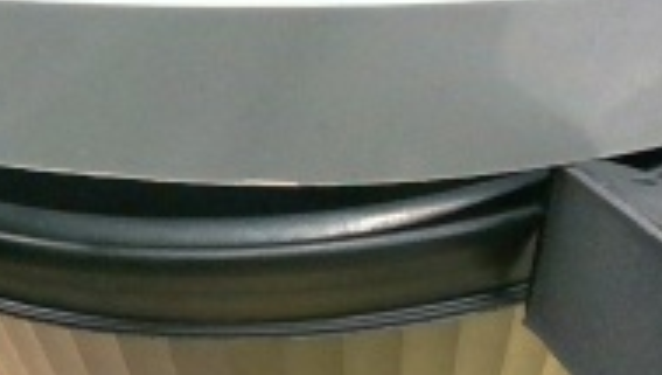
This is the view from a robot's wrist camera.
How far does the camera sit from the spot at pixel x=162, y=166 (centimetres)? Tell me briefly. Answer: Somewhere near 8.6 centimetres.
How far does the camera sit from the spot at pixel x=551, y=92 (centimetres)? Tell me briefly. Answer: Somewhere near 8.9 centimetres.
How far does the camera sit from the spot at pixel x=176, y=366 (centimetres)? Tell me briefly. Answer: Somewhere near 11.9 centimetres.
How far does the camera sit from the spot at pixel x=148, y=152 (centimetres)? Tell me briefly. Answer: Somewhere near 8.5 centimetres.
